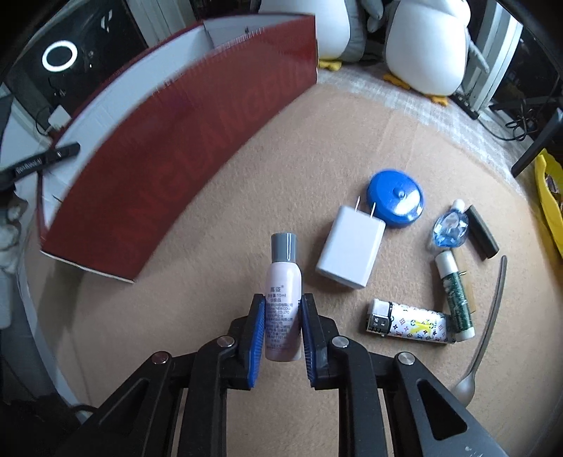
The front-to-back separation from point [236, 347] back to point [318, 225] is nine centimetres.
The camera's distance to point [276, 238] comes out to twelve centimetres.
Along the camera's viewing axis, point [237, 184] is eighteen centimetres out.
Measured from the camera, point [429, 156] is eighteen centimetres away.
In camera coordinates, point [252, 141] has a depth of twenty centimetres.
The distance from the camera to point [141, 190] is thirteen centimetres.
